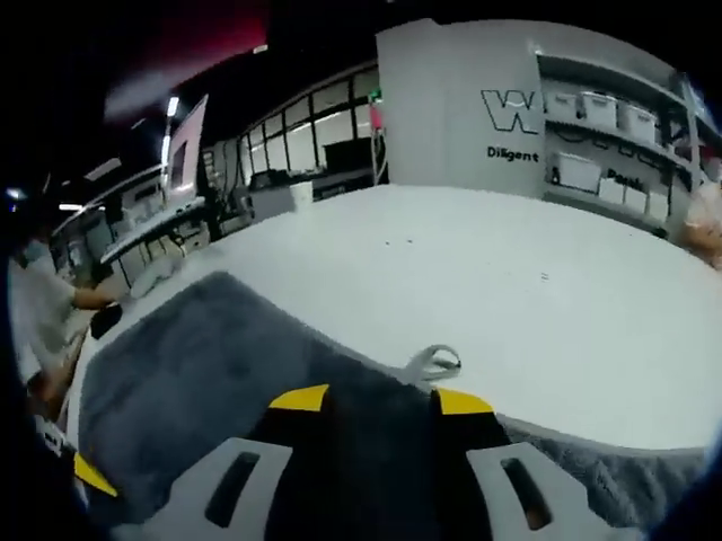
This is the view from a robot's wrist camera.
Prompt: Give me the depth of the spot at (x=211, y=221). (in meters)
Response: Roughly 0.56 meters.

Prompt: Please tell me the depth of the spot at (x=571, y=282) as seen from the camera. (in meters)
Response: Close to 0.22 meters.

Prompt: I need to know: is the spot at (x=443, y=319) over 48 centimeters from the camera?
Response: nope

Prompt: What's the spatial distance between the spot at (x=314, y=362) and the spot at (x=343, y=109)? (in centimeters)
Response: Looks like 416 centimeters.

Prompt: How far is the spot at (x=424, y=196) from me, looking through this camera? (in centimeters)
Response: Its depth is about 70 centimeters.

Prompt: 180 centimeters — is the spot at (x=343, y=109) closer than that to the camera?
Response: nope

